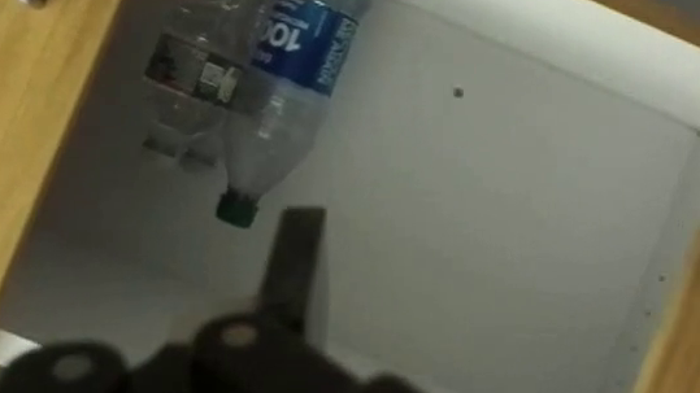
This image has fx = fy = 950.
[request] In terms of distance from the camera, by what margin does the surface at (585, 244) exceed the surface at (187, 66)?
[reply] 12.1cm
